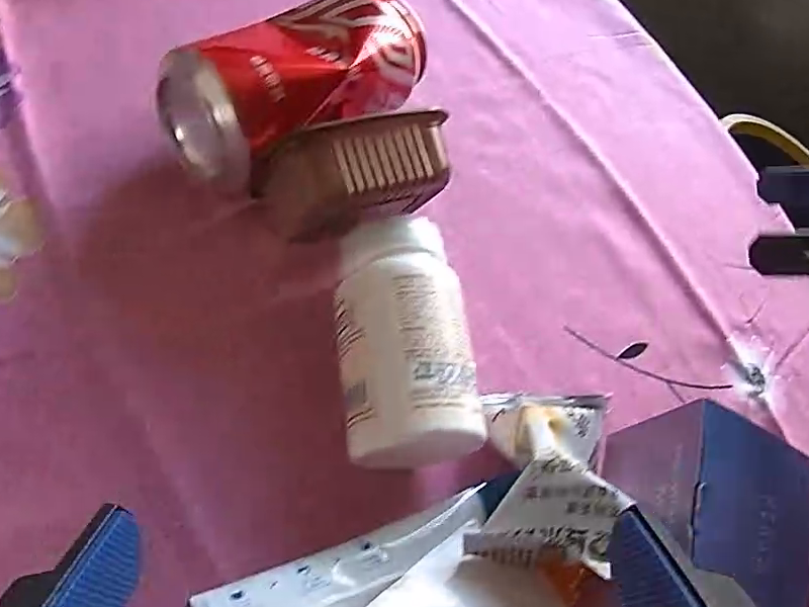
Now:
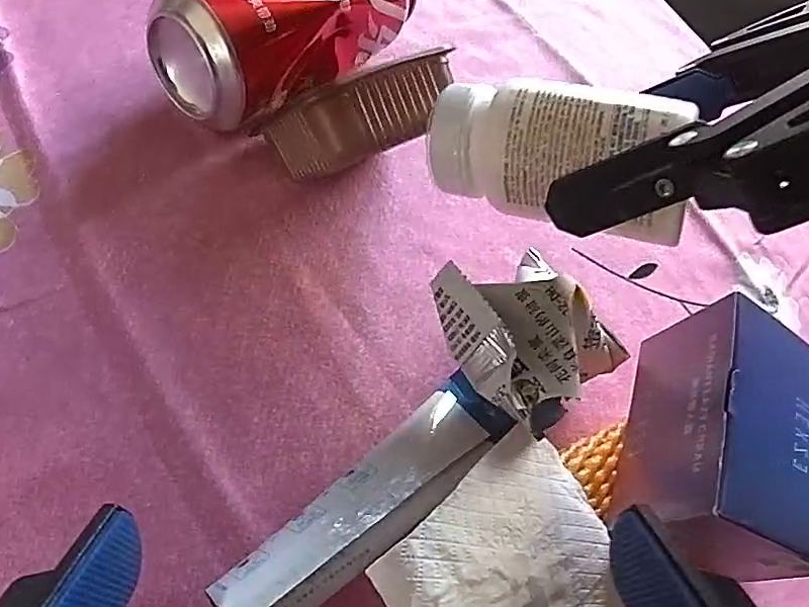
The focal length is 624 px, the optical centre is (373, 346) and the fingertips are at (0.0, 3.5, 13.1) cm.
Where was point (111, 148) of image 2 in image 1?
[116, 203]
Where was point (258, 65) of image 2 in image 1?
[263, 130]
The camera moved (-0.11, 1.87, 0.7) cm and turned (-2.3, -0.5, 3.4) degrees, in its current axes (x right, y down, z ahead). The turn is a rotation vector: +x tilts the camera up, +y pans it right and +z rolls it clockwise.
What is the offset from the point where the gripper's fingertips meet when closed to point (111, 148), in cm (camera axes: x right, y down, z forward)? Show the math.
Same point in image 1: (116, 203)
Lens distortion: too large to triangulate
Depth ~ 23.4 cm
Right of the camera ~ -10.9 cm
Down from the camera ~ -8.3 cm
Offset = (right, down, depth) - fingertips = (-10.9, -8.3, 23.4) - (0.0, 3.5, 13.1) = (-10.9, -11.8, 10.3) cm
If I closed now, would that point be between the fingertips? no
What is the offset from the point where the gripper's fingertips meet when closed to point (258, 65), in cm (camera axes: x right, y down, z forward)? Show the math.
Same point in image 1: (263, 130)
Lens distortion: too large to triangulate
Depth ~ 20.6 cm
Right of the camera ~ -4.2 cm
Down from the camera ~ -10.1 cm
Offset = (right, down, depth) - fingertips = (-4.2, -10.1, 20.6) - (0.0, 3.5, 13.1) = (-4.2, -13.6, 7.5) cm
If I closed now, would that point be between the fingertips? no
